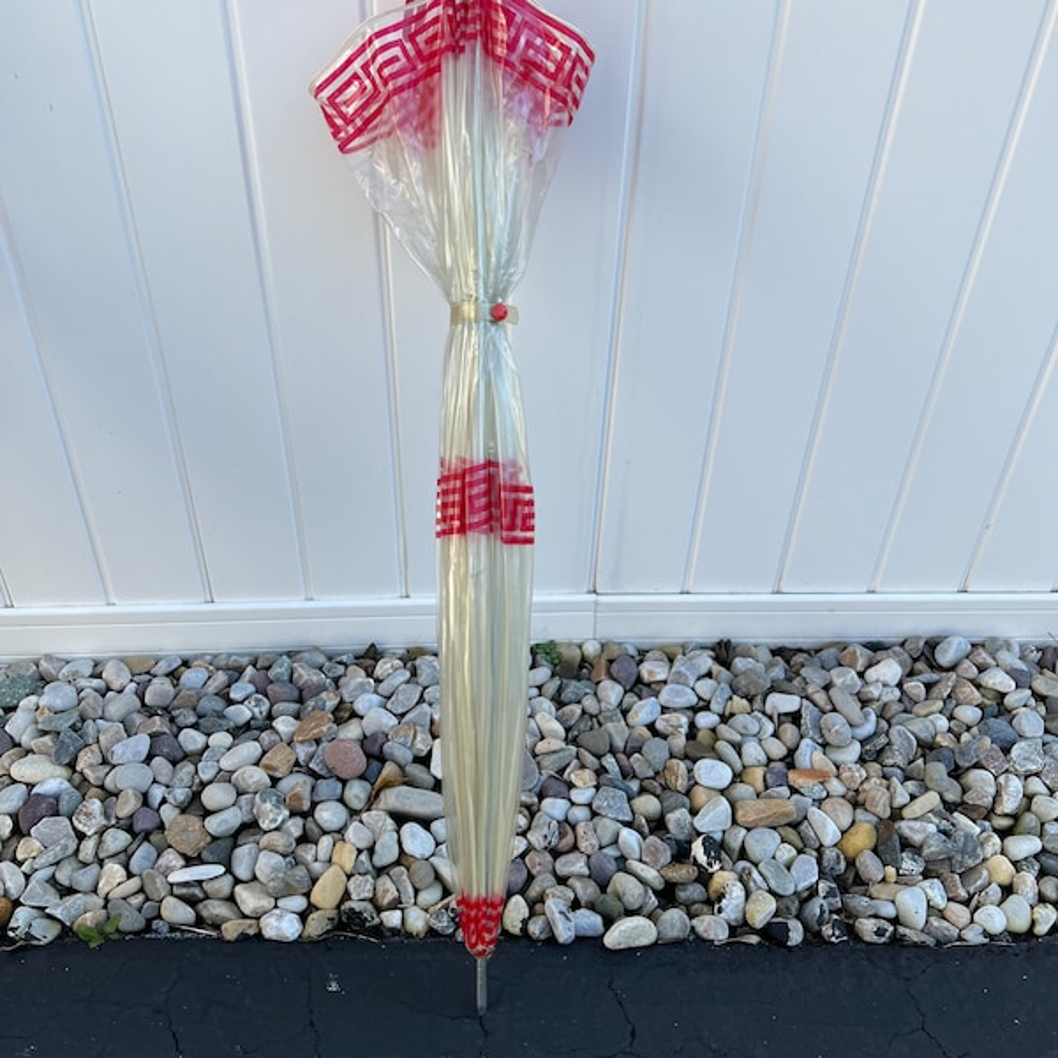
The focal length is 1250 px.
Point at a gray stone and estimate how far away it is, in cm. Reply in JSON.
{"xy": [411, 803], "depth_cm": 111.7}
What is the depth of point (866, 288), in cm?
112.5
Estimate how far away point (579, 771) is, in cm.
115.5
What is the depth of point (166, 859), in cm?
108.2
